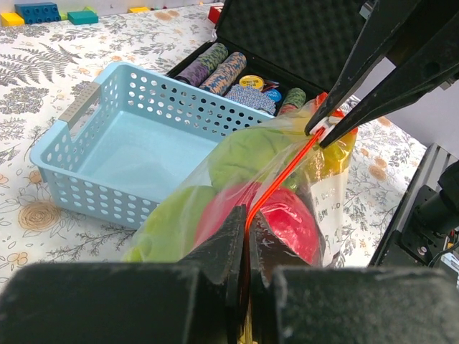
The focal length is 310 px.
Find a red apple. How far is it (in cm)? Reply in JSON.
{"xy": [287, 215], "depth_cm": 17.4}
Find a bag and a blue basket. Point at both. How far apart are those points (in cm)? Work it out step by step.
Bag: pixel (230, 179), depth: about 20.4 cm
Blue basket: pixel (112, 168), depth: about 41.2 cm
Gap in the image plane: about 17.1 cm
Depth gap = 41.2 - 20.4 = 20.8 cm
Distance = sqrt(gap in the image plane^2 + depth gap^2) = sqrt(17.1^2 + 20.8^2) = 26.9 cm
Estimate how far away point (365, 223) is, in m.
0.51
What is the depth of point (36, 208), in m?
0.34
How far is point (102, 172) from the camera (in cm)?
40.2
